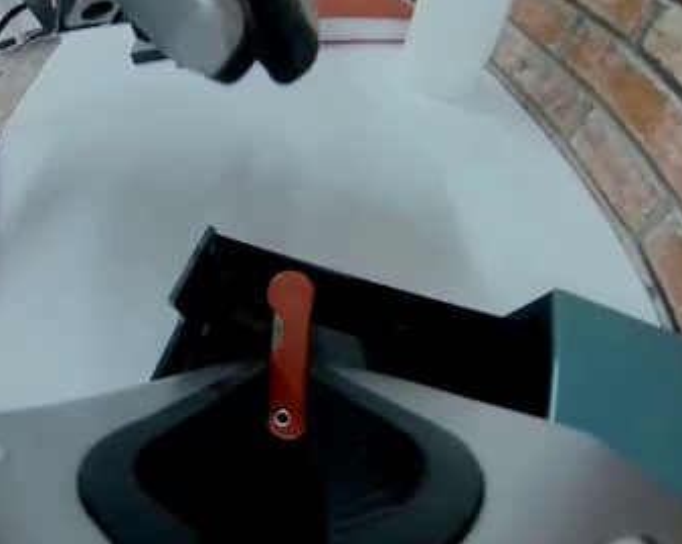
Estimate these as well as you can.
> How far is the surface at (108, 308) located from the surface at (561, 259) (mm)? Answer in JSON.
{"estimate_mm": 337}
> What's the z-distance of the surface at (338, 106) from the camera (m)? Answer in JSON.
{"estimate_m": 0.264}
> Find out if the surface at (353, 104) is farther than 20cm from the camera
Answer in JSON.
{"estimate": true}
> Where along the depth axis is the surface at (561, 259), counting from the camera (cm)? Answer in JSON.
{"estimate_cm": 23.4}
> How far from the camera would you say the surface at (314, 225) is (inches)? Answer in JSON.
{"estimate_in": 8.2}
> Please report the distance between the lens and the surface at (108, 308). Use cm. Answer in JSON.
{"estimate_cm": 15.9}
